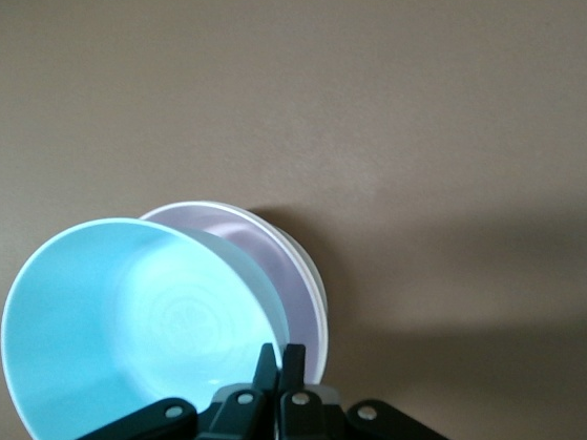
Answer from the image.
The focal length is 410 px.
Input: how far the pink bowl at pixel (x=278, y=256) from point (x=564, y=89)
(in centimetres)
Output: 15.9 centimetres.
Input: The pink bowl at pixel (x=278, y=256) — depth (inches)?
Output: 8.7 inches.
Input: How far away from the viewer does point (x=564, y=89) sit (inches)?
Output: 7.0 inches.
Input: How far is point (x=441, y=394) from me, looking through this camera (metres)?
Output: 0.204 metres.
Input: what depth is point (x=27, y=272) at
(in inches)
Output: 6.4 inches.
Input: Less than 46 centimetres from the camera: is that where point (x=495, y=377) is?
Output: Yes.
